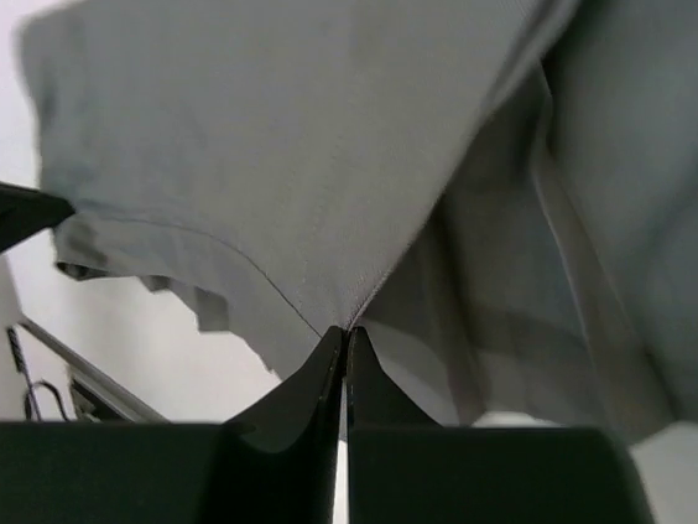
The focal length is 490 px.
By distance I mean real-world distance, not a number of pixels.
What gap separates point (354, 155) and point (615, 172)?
0.351 ft

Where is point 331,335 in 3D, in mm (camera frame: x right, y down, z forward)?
(-5, 21, 136)

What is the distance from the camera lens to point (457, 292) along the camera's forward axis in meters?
0.221

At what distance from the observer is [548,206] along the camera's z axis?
0.602 ft

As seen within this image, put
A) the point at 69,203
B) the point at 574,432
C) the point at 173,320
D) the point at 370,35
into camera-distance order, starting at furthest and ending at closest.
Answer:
the point at 173,320 > the point at 69,203 > the point at 370,35 > the point at 574,432

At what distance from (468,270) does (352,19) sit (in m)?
0.121

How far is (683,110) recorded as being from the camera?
0.495ft

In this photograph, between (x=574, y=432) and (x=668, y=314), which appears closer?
(x=574, y=432)

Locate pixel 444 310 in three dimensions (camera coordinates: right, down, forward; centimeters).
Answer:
(4.4, 2.2, 22.0)

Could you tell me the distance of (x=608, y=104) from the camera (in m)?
0.165

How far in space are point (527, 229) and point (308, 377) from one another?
13.0cm

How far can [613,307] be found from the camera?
7.16 inches

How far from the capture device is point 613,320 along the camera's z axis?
0.182 metres

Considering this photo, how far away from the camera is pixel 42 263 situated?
64.3 cm

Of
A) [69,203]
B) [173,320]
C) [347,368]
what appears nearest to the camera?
[347,368]

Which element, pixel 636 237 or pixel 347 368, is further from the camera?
pixel 636 237

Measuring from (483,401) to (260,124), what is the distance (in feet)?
0.596

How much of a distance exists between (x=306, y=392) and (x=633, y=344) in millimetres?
150

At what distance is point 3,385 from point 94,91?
2.345ft

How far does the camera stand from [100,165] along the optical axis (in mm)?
350

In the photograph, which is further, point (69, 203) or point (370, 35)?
point (69, 203)

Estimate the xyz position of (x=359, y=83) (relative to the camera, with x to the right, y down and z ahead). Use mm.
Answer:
(5, -78, 215)

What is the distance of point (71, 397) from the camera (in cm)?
70.4
